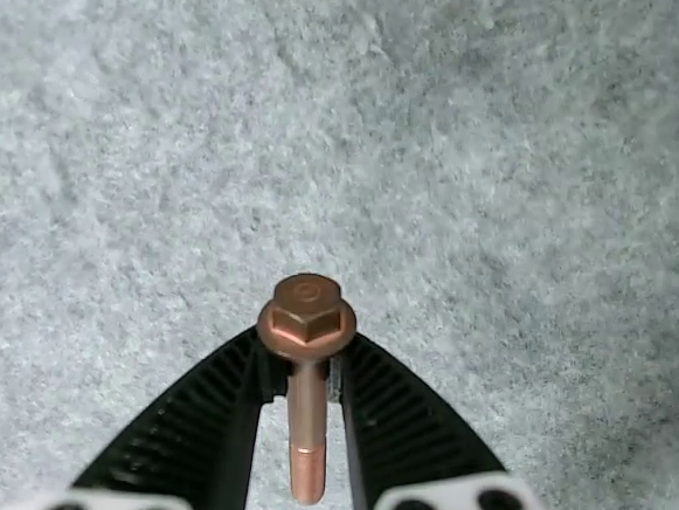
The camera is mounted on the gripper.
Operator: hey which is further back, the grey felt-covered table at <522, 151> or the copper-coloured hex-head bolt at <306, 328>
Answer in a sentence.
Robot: The grey felt-covered table, it's more distant.
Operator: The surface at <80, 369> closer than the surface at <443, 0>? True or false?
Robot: False.
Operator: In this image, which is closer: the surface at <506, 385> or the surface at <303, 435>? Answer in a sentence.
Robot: It looks like the surface at <303, 435> is nearer.
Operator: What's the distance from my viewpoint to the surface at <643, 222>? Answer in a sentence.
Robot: The depth is 19.4 cm.
